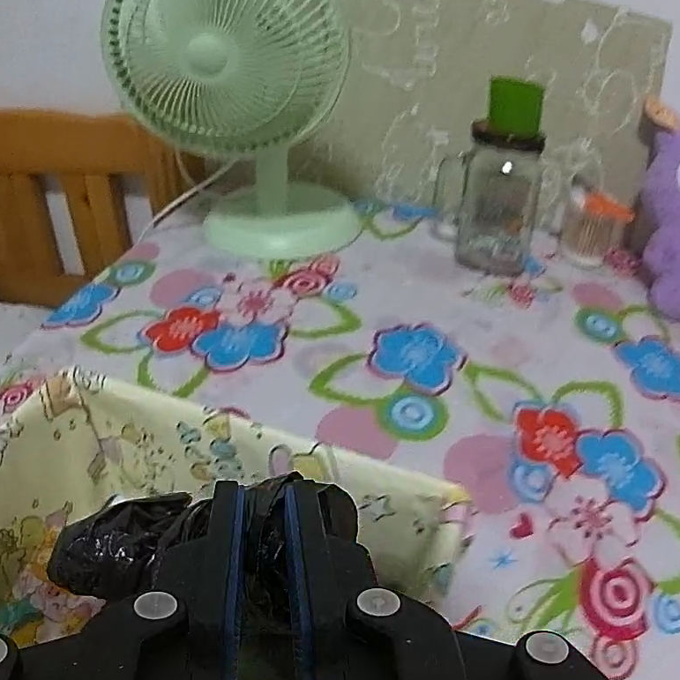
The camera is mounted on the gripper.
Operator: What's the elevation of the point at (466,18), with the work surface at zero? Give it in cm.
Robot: 23.5
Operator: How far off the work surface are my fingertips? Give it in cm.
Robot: 14.6
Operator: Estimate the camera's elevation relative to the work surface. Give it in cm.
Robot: 25.5
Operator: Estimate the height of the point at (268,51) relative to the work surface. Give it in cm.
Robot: 20.8
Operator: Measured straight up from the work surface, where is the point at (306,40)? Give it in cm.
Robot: 21.6
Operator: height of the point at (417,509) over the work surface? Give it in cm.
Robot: 8.5
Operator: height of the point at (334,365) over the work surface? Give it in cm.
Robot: 0.0
